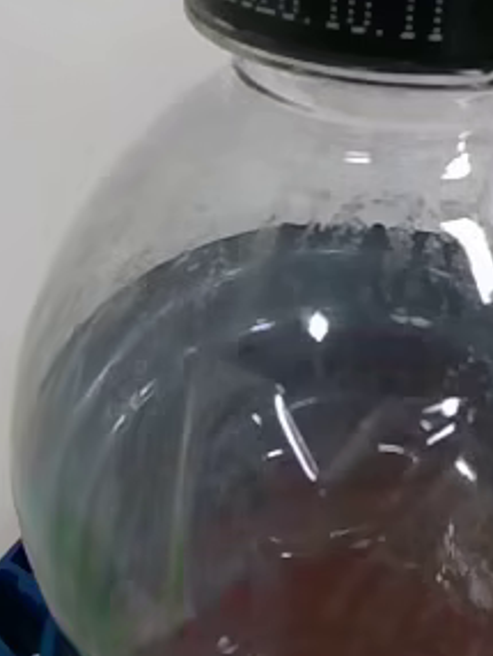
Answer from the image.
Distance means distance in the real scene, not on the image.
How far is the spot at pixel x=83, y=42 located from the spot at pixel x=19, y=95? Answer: ~28 mm
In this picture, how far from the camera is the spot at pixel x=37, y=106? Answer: ~305 mm
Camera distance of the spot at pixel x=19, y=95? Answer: ~299 mm
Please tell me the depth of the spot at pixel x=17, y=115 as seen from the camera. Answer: ~303 mm
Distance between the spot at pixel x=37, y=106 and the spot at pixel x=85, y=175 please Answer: ~32 mm
